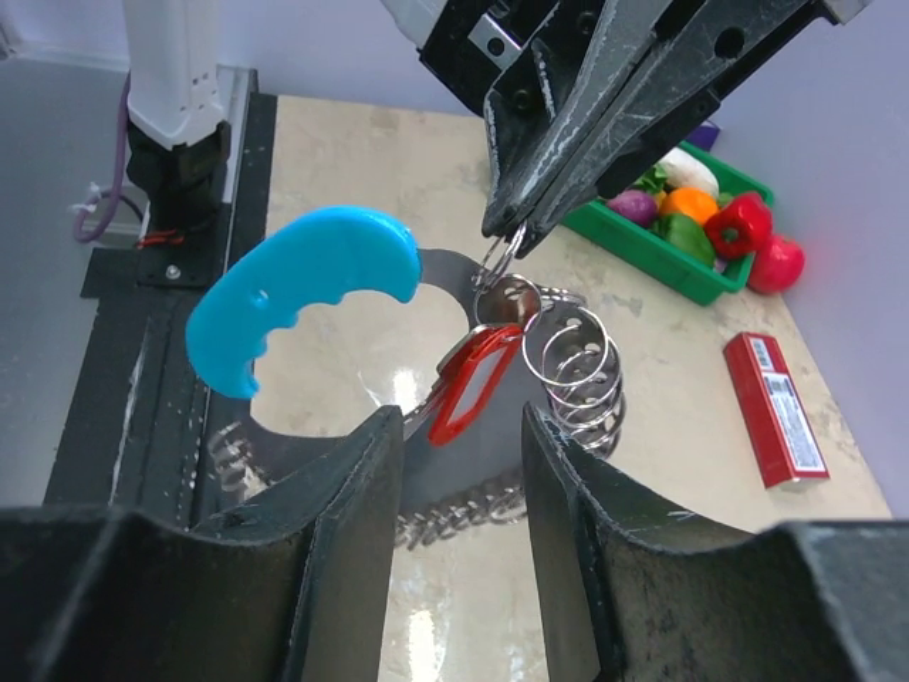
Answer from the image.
The true length of the long red box seen at (790,461), not its pixel size, is 7.4 inches.
The real width of the long red box seen at (790,461) is roughly 2.5 inches.
In camera coordinates, the long red box seen at (790,461) has a depth of 23.2 inches.
